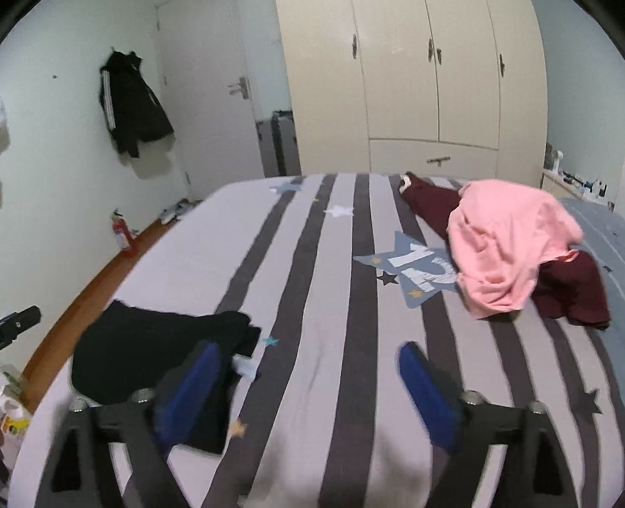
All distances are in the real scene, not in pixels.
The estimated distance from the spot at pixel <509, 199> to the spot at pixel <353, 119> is 42.3 inches.
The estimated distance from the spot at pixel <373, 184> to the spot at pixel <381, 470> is 26.9 inches.
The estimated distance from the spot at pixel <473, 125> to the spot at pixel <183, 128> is 86.6 inches.
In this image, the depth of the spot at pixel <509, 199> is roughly 13.9 inches.
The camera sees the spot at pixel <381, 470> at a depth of 6.4 inches.
